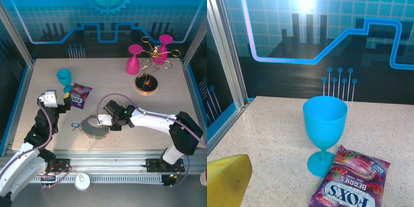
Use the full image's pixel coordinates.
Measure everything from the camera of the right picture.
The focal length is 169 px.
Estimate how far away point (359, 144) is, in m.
0.465
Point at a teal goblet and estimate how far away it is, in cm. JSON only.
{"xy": [324, 129], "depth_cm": 29.2}
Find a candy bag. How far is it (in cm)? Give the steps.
Location: (358, 166)
Opposite edges: (325, 176), (382, 196)
Apparent size = sqrt((382 - 325)^2 + (196 - 176)^2) = 60 px
Real size ≈ 11.9 cm
Distance from the camera = focal length * real size / apparent size = 169 * 11.9 / 60 = 33.5 cm
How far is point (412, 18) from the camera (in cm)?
50.3
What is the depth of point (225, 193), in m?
0.074
